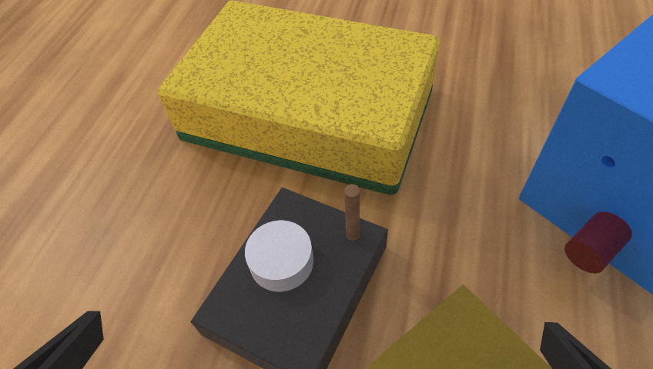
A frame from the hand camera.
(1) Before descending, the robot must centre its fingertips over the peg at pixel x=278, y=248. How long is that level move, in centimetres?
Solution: 4.9
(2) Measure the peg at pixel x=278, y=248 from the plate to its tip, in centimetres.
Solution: 1.0
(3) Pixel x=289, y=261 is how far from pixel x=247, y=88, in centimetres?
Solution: 8.2
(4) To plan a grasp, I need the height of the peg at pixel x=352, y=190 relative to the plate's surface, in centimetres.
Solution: 2.9
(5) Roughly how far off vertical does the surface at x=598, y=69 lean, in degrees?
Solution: 90
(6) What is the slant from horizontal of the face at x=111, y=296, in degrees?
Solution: 0
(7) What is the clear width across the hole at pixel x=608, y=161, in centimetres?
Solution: 0.5
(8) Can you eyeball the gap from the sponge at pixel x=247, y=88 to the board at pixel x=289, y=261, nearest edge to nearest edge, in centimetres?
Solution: 1.9
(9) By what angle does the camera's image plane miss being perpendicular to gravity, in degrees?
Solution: 36
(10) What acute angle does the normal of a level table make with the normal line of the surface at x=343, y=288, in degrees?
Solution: 0
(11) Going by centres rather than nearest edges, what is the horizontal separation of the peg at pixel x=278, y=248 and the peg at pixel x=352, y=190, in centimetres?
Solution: 2.9
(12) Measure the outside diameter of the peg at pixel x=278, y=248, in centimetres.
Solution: 2.4
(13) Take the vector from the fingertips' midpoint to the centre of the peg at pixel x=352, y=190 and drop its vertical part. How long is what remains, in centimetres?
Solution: 5.7
